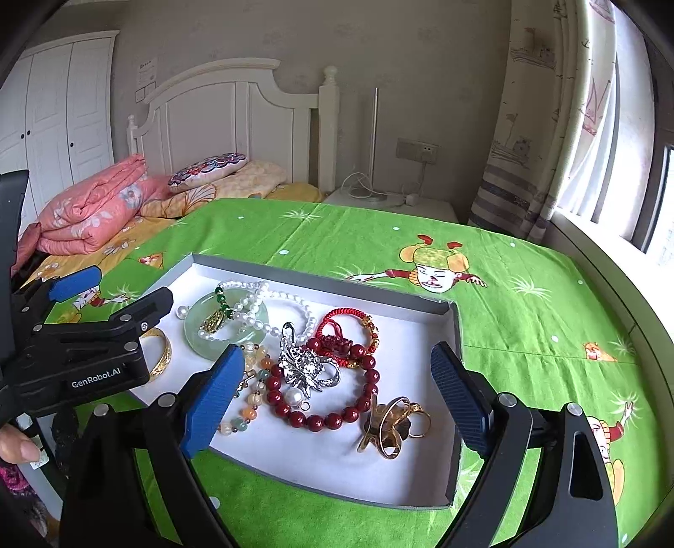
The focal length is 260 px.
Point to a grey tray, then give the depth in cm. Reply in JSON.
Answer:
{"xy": [335, 284], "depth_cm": 23.3}

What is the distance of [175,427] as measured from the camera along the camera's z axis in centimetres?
5.8

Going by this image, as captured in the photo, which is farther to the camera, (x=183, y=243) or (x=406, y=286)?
(x=183, y=243)

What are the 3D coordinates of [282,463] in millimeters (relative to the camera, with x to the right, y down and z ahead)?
(-34, 109, 125)

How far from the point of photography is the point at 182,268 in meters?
0.250

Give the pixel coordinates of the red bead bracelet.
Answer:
[319, 417]

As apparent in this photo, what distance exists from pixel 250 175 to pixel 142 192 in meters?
0.525

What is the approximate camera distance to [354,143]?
965 millimetres

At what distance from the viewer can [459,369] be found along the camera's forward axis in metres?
0.087

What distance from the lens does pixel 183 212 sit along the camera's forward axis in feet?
2.665

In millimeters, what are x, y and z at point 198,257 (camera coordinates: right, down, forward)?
(-159, -25, 263)

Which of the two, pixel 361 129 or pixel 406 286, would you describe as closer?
pixel 406 286

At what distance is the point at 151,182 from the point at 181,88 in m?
0.560

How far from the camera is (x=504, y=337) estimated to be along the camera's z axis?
0.692 feet

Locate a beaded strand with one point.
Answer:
[248,412]

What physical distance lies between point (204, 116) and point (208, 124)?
60 mm

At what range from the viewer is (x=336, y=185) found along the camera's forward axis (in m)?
1.084

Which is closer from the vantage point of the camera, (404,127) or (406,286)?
(406,286)

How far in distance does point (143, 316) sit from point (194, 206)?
846mm

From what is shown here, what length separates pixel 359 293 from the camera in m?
0.228
